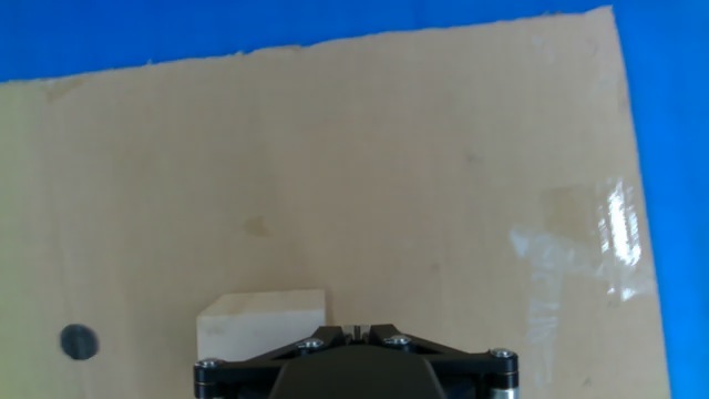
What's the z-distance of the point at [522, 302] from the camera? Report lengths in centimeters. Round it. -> 31 centimeters
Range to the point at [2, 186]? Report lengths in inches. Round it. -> 12 inches
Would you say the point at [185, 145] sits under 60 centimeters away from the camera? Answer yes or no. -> Yes
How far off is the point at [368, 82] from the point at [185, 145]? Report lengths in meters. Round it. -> 0.12 meters
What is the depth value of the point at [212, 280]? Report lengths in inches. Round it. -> 12 inches
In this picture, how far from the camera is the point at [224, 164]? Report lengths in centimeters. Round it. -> 30 centimeters
